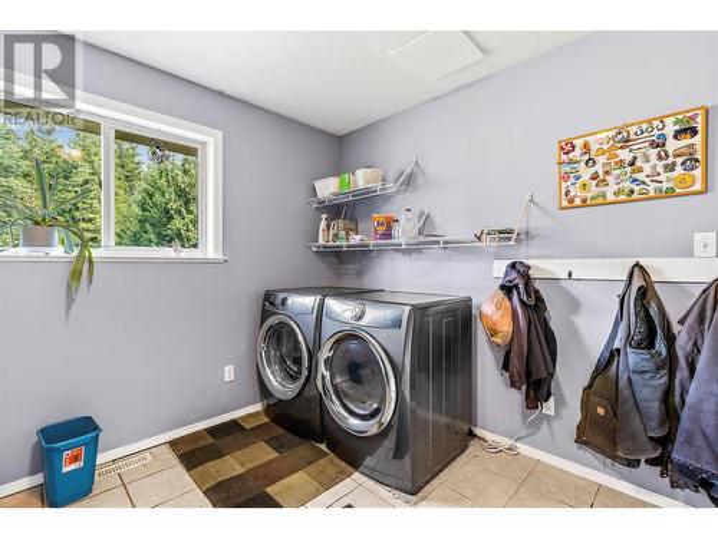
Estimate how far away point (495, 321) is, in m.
1.786
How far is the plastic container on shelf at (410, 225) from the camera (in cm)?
236.3
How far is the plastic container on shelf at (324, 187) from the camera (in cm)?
271.7
